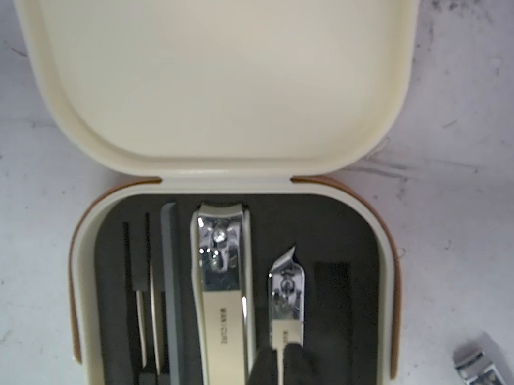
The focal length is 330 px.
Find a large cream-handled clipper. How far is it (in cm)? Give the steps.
Position in the image: (219, 228)
Endpoints: (198, 323), (253, 321)
Size in pixels = sqrt((253 - 198)**2 + (323 - 321)**2) = 55 px
Actual size ~ 1.9 cm
Depth = focal length * actual size / size in pixels = 330 * 1.9 / 55 = 11.4 cm
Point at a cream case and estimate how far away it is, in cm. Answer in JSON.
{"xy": [219, 19], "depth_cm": 9.1}
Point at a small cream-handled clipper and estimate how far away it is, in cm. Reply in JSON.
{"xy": [477, 369], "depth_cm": 12.3}
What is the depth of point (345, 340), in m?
0.113
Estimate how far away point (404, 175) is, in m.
0.118
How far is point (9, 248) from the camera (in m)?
0.130
